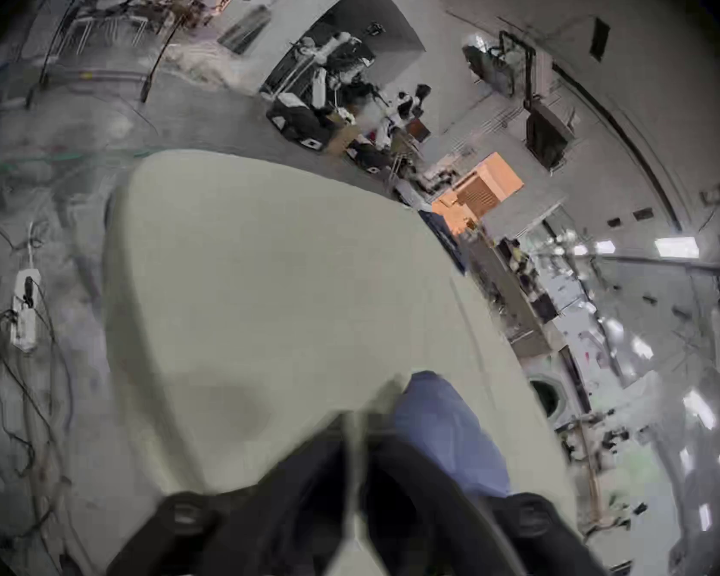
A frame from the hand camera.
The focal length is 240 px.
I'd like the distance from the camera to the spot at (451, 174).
Maybe 125.2 inches.
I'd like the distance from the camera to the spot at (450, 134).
Maybe 187.0 inches.
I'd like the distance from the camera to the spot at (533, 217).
Maybe 186.7 inches.
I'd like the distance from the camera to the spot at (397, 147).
Maybe 149.5 inches.
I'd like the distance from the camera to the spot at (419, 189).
Maybe 142.5 inches.
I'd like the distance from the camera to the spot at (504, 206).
Maybe 200.3 inches.
